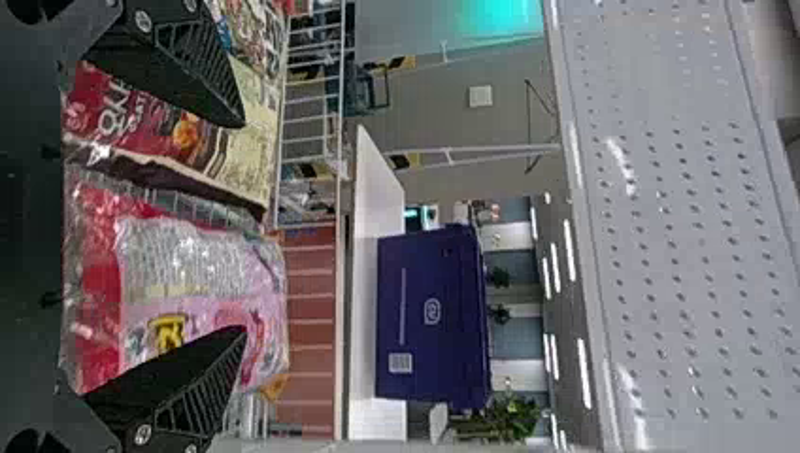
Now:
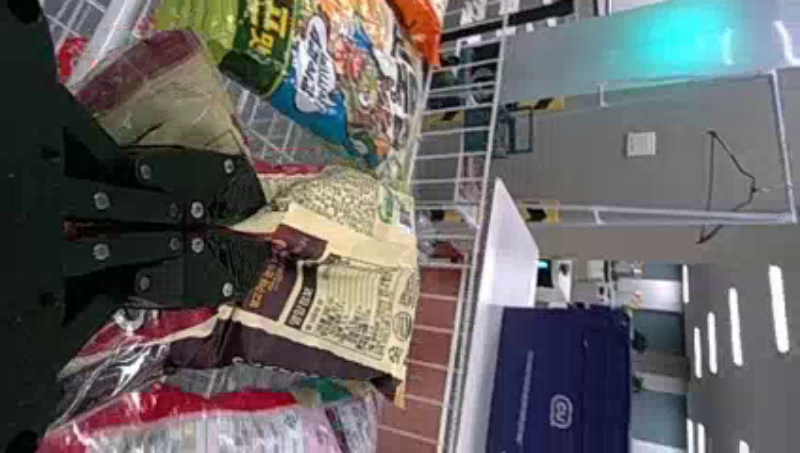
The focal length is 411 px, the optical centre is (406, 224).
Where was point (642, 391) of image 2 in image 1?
[510, 319]
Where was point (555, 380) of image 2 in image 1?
[424, 286]
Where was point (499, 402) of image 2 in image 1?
[382, 316]
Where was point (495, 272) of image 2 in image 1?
[367, 208]
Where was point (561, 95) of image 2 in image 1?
[412, 54]
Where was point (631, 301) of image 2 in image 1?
[492, 243]
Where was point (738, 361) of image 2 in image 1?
[573, 278]
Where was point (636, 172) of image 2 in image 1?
[477, 121]
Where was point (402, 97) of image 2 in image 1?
[271, 37]
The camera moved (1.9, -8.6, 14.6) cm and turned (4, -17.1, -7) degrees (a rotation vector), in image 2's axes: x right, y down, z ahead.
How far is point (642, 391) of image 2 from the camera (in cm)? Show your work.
Same point in image 1: (510, 319)
Lens distortion: small
Without the rotation = (510, 319) rotated by (-4, 17.1, 7) degrees = (643, 387)
Disparity in y = 387 - 391 = -4 px, too small to triangulate
Depth ≈ 1061.1 cm
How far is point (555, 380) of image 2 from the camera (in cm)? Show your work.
Same point in image 1: (424, 286)
Lens distortion: small
Without the rotation = (424, 286) rotated by (-4, 17.1, 7) degrees = (543, 330)
Disparity in y = 330 - 380 = -50 px
Pixels from centre = 330 - 224 = 106 px
Depth = (focal length · move down - pixels from centre · move ahead) / disparity = (411 · (-8.6) - 106 · 14.6) / (-50) = (-3534.6 - 1547.6) / (-50) = -5082.2 / (-50) = 101.6 cm
